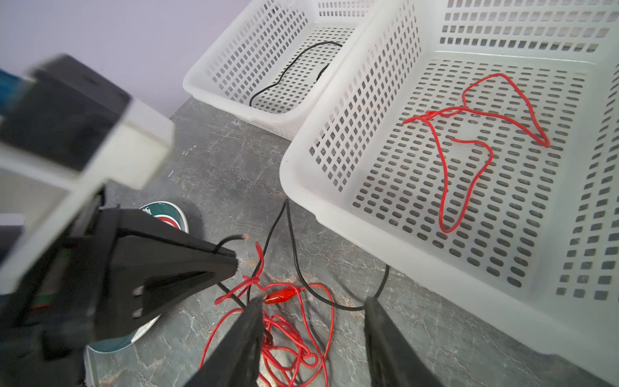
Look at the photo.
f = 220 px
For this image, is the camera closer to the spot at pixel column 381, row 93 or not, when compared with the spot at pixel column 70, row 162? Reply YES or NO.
NO
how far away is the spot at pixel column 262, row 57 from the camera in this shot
434 millimetres or so.
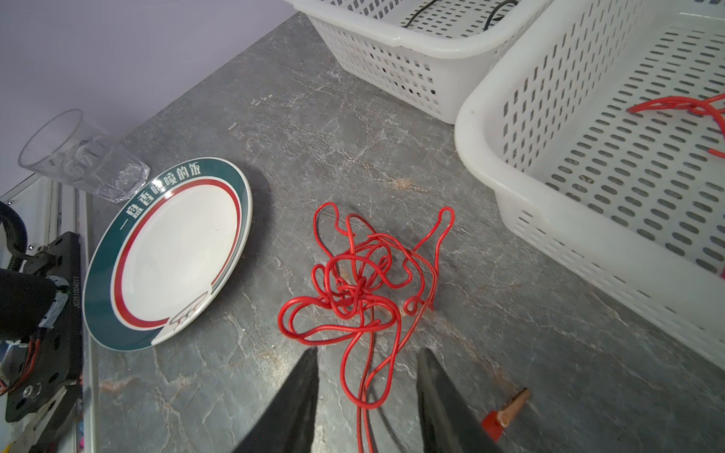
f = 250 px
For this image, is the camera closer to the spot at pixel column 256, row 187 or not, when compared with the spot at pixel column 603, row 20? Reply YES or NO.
NO
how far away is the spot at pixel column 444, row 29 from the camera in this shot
333 millimetres or so.
